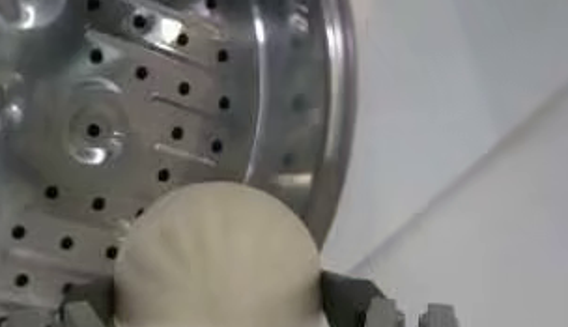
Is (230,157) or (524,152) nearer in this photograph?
(230,157)

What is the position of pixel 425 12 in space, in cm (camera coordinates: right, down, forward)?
(12.0, -13.2, 55.7)

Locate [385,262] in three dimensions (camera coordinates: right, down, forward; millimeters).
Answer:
(88, 88, 578)

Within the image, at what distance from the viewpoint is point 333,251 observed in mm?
547

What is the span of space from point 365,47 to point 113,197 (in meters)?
0.297

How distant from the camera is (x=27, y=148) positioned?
0.276 meters

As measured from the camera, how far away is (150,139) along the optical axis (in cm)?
30.8

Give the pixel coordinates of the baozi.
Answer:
(213, 268)

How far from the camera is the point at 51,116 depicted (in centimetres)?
27.9

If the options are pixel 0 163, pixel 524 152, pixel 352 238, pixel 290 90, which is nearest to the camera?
pixel 0 163

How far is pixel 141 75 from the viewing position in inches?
11.96

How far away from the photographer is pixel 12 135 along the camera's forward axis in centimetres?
27.1

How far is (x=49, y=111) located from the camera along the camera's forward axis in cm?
27.8

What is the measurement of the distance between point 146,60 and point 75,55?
0.036 metres

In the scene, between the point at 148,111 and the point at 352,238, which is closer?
the point at 148,111

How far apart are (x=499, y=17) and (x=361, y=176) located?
0.206 meters

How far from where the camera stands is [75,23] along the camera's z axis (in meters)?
0.277

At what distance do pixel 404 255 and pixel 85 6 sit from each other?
400 mm
